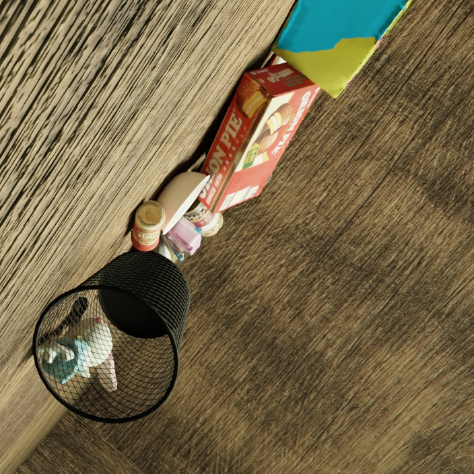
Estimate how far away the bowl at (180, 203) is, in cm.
91.1
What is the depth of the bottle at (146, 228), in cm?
86.7
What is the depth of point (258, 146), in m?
0.89
